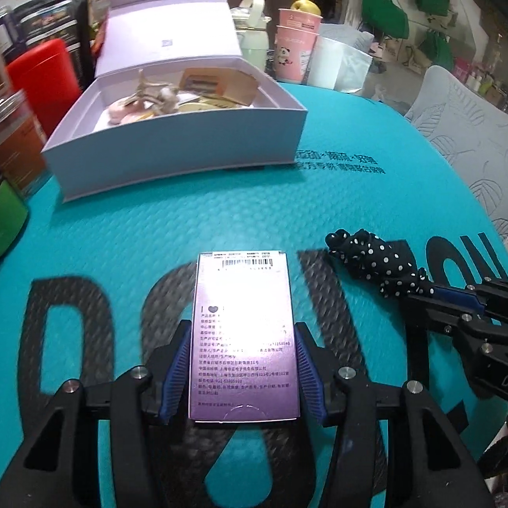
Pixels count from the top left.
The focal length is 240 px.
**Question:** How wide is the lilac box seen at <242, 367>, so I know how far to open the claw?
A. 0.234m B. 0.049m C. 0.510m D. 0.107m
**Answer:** B.

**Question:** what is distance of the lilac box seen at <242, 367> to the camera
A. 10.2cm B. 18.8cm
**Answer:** A.

